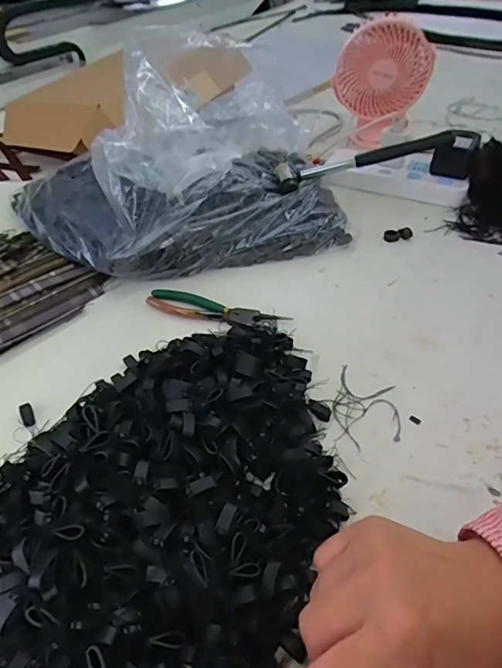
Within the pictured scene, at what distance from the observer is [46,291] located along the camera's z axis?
0.544 metres

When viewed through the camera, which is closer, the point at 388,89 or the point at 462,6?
the point at 388,89

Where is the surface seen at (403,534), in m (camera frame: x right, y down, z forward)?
(0.086, 0.114, 0.259)

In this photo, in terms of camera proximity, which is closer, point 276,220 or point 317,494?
point 317,494

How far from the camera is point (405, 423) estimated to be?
402mm

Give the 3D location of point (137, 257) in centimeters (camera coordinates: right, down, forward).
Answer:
(-13.4, -9.1, 54.2)

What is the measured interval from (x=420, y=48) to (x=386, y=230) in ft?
1.138

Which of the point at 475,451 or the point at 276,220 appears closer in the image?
the point at 475,451

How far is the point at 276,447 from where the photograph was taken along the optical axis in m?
0.373

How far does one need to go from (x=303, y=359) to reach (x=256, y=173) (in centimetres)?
31.6

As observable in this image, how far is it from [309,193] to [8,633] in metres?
0.550

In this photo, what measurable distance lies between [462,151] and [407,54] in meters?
0.215

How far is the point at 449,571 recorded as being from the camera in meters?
0.241

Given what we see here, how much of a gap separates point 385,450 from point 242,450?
121 millimetres

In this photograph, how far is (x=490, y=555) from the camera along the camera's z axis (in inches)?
9.95

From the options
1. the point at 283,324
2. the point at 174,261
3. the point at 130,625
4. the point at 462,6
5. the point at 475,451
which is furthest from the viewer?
the point at 462,6

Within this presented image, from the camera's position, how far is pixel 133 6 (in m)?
1.326

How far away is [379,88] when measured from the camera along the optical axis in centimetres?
73.7

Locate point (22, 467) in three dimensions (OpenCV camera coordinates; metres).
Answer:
(-0.174, 0.102, 0.349)

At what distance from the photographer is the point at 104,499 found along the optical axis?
1.023 ft

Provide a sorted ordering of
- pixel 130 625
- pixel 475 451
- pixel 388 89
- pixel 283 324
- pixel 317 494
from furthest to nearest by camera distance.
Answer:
pixel 388 89 > pixel 283 324 > pixel 475 451 > pixel 317 494 > pixel 130 625

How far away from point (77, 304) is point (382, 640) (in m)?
0.461

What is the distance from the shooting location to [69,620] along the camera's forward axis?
0.272m
